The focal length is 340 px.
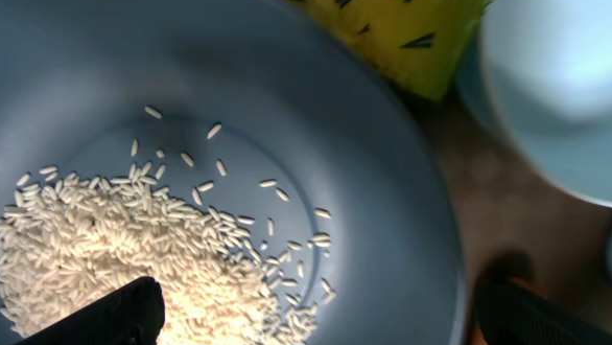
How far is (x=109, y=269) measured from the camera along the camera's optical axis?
0.138 meters

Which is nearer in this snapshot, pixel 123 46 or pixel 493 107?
pixel 493 107

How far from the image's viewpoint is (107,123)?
0.425ft

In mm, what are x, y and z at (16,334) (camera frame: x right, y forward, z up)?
(-122, 145, -68)

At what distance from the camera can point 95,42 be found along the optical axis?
112 mm

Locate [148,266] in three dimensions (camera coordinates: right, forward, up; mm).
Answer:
(-63, 138, -38)

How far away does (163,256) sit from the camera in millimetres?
137

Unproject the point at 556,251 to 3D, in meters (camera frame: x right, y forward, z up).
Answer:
(0.119, 0.156, -0.037)

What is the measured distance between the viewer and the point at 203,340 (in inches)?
5.85

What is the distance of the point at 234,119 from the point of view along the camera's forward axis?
5.04 inches

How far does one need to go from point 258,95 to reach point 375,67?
4.4 cm

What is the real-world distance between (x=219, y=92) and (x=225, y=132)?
1.6 cm

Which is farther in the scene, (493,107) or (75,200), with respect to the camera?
(75,200)

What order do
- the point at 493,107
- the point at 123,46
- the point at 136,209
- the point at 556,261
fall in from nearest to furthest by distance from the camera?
the point at 493,107
the point at 123,46
the point at 136,209
the point at 556,261

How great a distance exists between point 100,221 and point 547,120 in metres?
0.184

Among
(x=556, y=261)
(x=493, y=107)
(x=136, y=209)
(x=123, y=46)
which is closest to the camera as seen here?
(x=493, y=107)

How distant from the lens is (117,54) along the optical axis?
116 mm

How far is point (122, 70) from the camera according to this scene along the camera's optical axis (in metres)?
0.120

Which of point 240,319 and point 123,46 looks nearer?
point 123,46

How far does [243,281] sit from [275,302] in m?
0.018

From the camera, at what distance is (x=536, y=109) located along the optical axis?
0.136m

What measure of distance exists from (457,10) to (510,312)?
7.5 centimetres

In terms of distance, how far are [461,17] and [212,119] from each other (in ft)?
0.291
